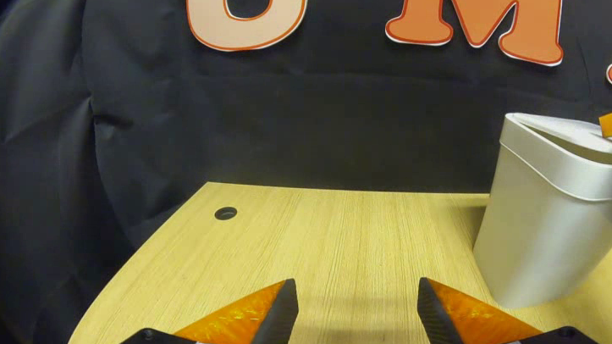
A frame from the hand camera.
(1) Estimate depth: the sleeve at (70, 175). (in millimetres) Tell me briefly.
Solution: I can't find the sleeve in this picture.
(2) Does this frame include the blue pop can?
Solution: No
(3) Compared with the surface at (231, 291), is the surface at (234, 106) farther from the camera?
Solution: Yes
